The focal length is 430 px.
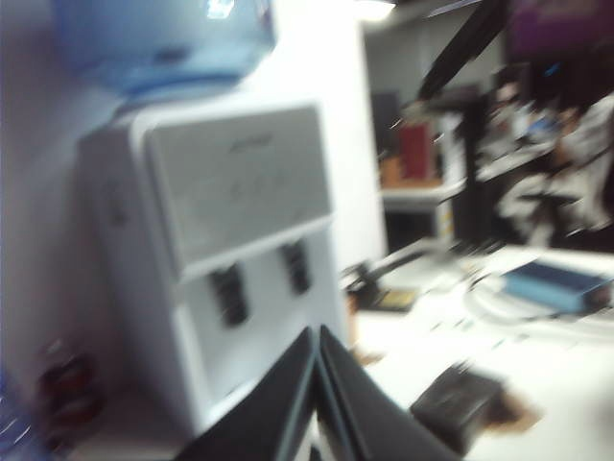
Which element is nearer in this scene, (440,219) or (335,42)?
(335,42)

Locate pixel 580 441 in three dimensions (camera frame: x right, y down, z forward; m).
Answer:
(0.263, 0.207, 0.430)

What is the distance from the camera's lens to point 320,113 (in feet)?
1.88

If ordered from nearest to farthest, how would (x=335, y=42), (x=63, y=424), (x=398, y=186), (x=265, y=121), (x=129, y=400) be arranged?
(x=265, y=121) → (x=63, y=424) → (x=129, y=400) → (x=335, y=42) → (x=398, y=186)

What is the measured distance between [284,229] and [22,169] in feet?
1.20

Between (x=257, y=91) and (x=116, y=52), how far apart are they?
0.34 meters

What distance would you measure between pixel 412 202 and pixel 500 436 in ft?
4.34

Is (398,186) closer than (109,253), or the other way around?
(109,253)

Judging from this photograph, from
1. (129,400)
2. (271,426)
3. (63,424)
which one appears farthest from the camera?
(129,400)

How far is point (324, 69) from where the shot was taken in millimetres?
909

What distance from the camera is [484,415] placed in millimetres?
483

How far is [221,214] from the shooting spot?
493mm

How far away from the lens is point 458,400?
477 millimetres

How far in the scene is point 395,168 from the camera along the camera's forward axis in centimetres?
192.8

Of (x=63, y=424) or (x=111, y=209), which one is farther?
(x=63, y=424)

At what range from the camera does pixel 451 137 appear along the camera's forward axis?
170.7cm

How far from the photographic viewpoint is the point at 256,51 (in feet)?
1.88

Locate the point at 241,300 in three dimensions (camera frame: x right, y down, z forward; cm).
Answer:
(-9.3, 8.5, 54.5)

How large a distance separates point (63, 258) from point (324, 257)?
378 millimetres

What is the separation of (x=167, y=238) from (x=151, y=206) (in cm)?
3.8

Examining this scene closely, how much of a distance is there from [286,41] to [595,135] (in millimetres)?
1611

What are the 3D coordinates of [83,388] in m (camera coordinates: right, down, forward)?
(-0.317, 0.215, 0.600)

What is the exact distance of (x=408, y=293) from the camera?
31.52 inches
